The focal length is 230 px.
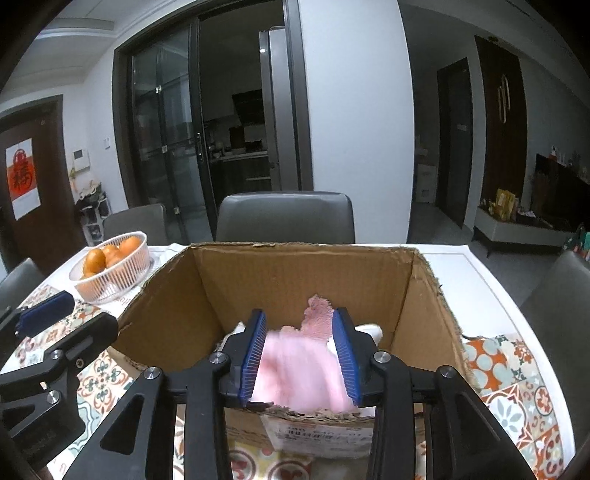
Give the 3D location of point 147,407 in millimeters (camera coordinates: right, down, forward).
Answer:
(-47, 48, 47)

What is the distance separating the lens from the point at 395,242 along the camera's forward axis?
1.34 metres

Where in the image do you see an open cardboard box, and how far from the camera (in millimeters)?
(302, 270), 211 millimeters

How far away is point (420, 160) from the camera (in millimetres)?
2803

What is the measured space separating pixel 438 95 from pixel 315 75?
2579 millimetres

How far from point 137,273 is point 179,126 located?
134.8cm

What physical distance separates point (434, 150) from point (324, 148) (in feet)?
8.33

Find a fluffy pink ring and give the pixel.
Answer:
[299,369]

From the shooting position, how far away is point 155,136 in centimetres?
131.7

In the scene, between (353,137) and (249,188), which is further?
(249,188)

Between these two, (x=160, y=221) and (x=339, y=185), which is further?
(x=339, y=185)

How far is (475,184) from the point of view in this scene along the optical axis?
1.79 m

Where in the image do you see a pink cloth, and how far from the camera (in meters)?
[319, 314], 0.221 meters

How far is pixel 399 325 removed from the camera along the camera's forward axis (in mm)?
217

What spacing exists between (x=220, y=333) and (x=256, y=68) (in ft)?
11.70

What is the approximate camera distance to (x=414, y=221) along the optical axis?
2423 millimetres

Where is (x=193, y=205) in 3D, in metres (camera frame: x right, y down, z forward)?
(-0.800, -0.374, 1.583)

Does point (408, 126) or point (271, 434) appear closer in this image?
point (271, 434)

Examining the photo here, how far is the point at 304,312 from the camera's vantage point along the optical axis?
238 millimetres

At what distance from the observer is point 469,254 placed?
1.415 ft
